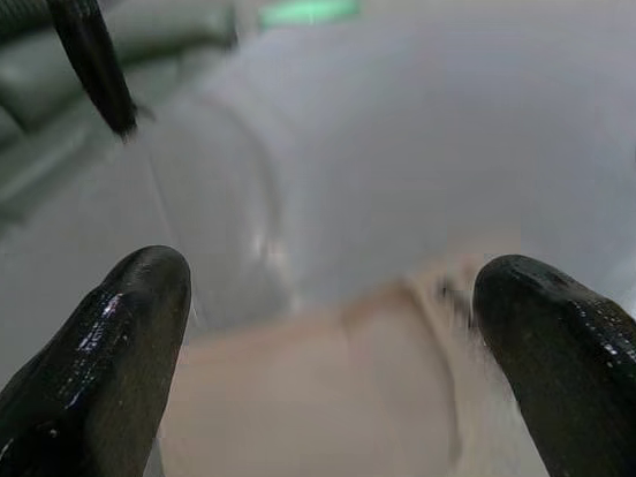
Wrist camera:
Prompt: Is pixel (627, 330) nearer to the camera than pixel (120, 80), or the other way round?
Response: Pixel (627, 330).

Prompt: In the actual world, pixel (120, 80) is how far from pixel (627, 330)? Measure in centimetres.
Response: 71.9 centimeters.

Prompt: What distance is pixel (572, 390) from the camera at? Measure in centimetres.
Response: 7.2 centimeters.

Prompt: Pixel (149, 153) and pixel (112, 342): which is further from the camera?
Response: Pixel (149, 153).

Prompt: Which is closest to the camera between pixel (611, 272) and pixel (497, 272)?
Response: Pixel (497, 272).

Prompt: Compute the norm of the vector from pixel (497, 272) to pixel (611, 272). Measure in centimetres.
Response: 14.1 centimeters.

